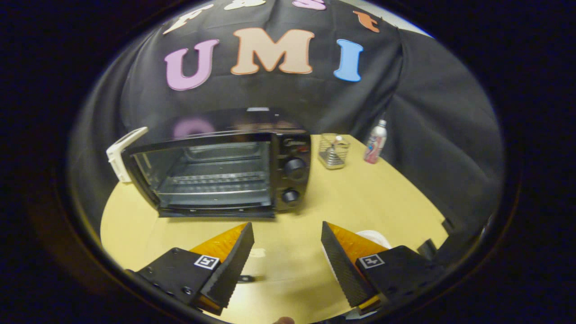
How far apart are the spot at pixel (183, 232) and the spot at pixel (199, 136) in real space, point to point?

About 23 centimeters.

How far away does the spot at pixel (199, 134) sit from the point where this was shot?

About 18 centimeters.

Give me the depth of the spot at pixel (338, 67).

About 54 centimeters.

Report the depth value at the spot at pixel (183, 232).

About 22 centimeters.

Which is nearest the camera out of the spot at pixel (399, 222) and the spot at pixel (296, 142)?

The spot at pixel (296, 142).

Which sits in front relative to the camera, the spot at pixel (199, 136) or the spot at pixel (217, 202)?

The spot at pixel (199, 136).

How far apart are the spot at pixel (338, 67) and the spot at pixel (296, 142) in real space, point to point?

About 67 centimeters.

